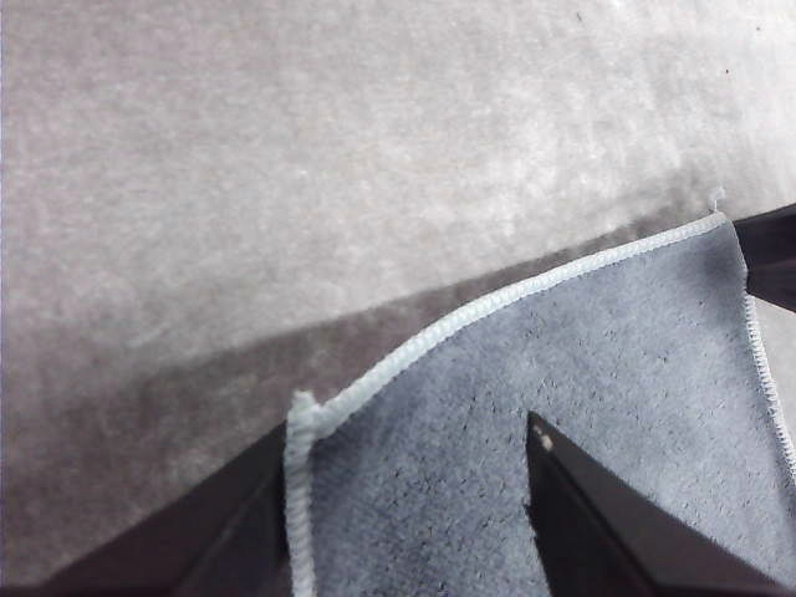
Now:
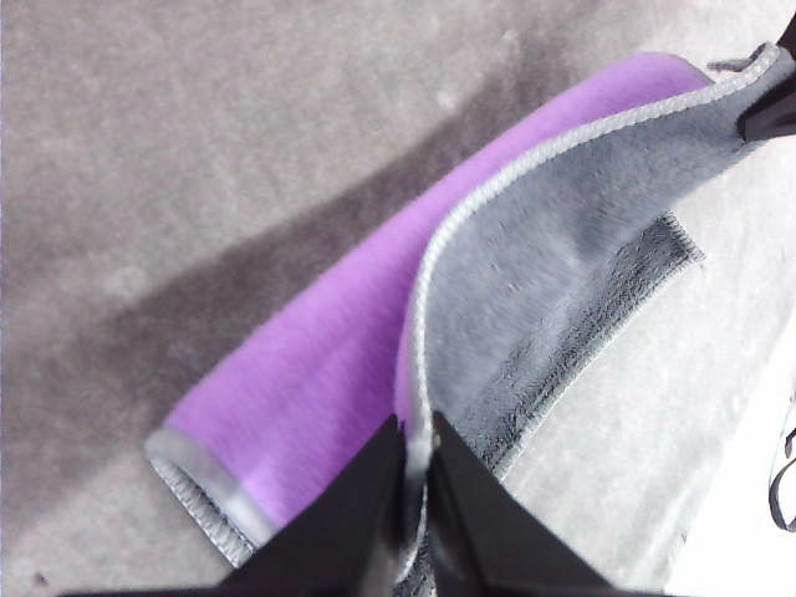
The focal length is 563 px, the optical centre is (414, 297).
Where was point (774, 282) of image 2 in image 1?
out of view
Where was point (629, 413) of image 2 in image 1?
out of view
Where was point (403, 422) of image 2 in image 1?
on the gripper
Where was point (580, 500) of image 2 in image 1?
out of view
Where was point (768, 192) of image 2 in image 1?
out of view
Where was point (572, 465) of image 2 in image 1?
out of view
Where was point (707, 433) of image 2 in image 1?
out of view
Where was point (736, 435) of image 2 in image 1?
out of view
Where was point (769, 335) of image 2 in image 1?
out of view
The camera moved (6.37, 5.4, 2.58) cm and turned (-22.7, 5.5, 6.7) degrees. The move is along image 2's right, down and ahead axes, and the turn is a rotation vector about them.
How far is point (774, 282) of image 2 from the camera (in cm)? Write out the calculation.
In image 1: out of view, so can't triangulate
Estimated depth ≈ 43.1 cm
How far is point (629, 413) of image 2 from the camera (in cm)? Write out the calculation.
In image 1: out of view, so can't triangulate
Estimated depth ≈ 29.6 cm
